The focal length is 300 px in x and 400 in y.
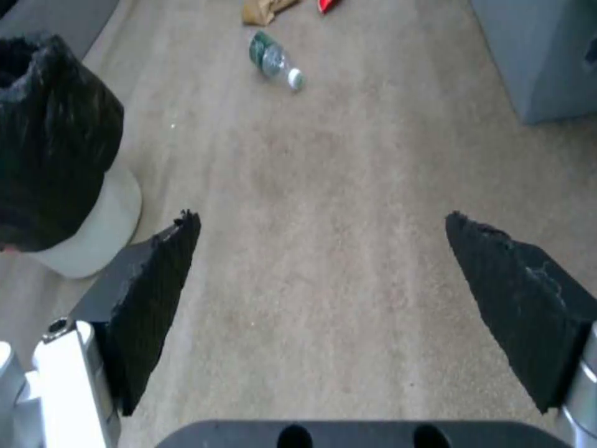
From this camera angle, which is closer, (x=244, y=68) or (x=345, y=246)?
(x=345, y=246)

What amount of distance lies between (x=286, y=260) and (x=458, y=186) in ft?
0.961

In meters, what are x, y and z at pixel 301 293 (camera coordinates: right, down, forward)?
(0.005, 0.079, 0.478)

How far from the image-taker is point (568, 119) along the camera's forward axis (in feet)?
1.604

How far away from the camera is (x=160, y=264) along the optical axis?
9.3 centimetres

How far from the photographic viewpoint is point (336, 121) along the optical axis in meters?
0.622

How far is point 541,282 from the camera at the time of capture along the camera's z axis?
80 millimetres

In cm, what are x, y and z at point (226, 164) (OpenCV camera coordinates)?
(-15.5, -10.0, 65.1)

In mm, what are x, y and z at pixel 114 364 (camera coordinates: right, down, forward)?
(-43, 24, 71)

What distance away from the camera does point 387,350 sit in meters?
0.410

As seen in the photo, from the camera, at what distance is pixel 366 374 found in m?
0.404

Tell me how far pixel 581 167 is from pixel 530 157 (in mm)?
63

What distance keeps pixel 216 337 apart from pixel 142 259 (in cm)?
42.2

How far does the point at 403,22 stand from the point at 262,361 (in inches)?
25.52

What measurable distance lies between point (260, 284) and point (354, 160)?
0.244 m

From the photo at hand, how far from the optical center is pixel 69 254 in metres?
0.540

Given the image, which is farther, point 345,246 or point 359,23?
point 359,23

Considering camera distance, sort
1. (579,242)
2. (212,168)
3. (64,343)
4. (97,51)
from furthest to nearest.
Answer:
(97,51) → (212,168) → (579,242) → (64,343)

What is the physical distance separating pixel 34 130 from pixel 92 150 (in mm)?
87

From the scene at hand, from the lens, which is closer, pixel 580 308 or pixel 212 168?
pixel 580 308

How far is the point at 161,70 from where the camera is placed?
35.71 inches

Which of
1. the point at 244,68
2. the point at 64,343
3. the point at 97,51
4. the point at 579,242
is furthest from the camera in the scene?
the point at 97,51

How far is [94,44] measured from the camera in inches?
44.29
